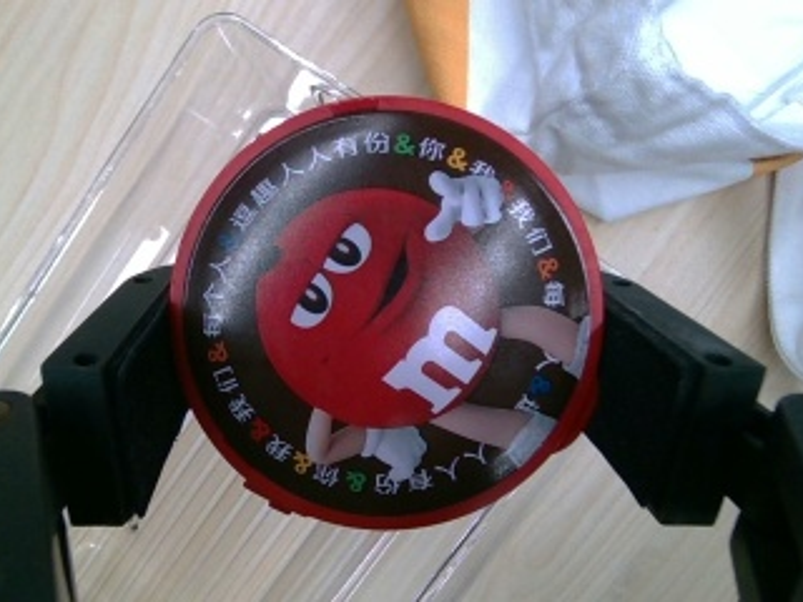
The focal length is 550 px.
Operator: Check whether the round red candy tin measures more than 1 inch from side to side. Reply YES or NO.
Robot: YES
